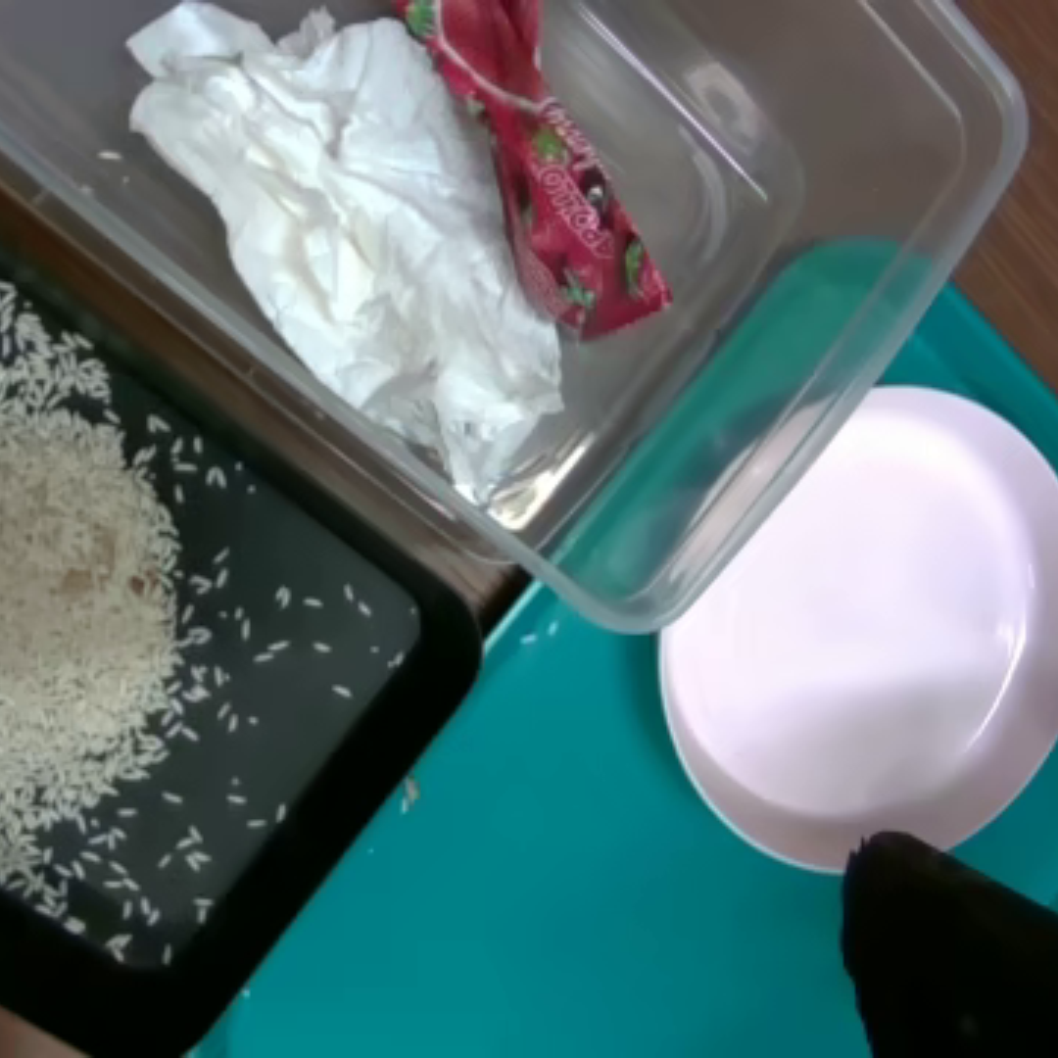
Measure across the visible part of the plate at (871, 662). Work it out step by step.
True span: about 18.7 cm
Opposite edges: (738, 834), (1050, 470)
Apparent span = sqrt((1050 - 738)^2 + (834 - 470)^2) = 479 px
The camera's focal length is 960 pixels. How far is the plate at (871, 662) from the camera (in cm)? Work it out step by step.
Depth = focal length * true span / apparent span = 960 * 18.7 / 479 = 37.5 cm
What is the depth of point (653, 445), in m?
0.337
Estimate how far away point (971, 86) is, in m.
0.255
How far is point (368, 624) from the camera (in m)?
0.340
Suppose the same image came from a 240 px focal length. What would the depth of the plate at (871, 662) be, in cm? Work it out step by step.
Depth = focal length * true span / apparent span = 240 * 18.7 / 479 = 9.4 cm
